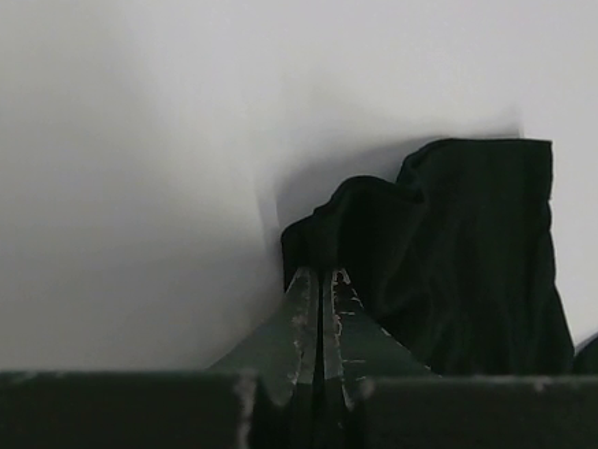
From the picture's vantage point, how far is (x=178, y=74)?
12.9 centimetres

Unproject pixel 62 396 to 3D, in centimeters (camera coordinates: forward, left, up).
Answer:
(3.5, 1.5, -1.1)

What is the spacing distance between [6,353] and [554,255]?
0.209 metres

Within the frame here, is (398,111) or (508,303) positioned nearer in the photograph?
(398,111)

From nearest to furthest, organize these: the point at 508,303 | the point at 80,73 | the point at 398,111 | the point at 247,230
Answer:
1. the point at 80,73
2. the point at 247,230
3. the point at 398,111
4. the point at 508,303

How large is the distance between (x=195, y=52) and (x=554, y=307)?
188 millimetres

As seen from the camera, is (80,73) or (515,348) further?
(515,348)

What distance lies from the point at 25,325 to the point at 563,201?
22.4 cm

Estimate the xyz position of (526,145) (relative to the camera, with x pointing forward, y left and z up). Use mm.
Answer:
(212, -92, 32)

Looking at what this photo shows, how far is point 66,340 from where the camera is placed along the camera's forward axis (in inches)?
4.58

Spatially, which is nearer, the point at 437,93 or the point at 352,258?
the point at 352,258

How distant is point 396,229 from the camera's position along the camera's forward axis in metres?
0.161

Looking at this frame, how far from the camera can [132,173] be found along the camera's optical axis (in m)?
0.123

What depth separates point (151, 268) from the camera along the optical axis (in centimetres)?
12.7

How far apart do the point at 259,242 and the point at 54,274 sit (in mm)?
51

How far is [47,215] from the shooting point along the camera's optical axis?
0.113m

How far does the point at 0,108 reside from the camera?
0.352ft

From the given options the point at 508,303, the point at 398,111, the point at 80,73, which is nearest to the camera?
the point at 80,73

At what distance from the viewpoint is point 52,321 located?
0.377ft

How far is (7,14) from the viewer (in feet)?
0.351

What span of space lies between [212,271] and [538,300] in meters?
0.152

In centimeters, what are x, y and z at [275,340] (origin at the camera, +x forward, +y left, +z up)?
(9.4, 0.4, -2.0)

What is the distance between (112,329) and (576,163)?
22.2 centimetres
